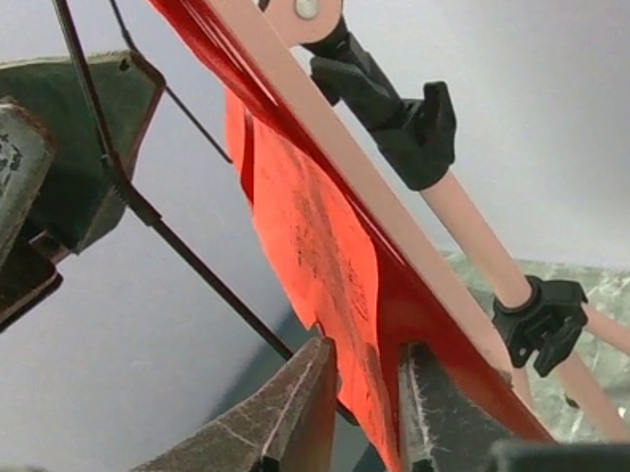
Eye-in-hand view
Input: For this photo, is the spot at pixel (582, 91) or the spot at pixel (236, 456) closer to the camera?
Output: spot at pixel (236, 456)
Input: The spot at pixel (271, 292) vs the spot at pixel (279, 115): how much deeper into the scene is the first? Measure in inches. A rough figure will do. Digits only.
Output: 36
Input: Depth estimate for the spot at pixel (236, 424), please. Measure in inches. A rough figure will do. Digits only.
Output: 4
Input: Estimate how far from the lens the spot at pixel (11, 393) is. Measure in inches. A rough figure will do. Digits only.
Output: 33
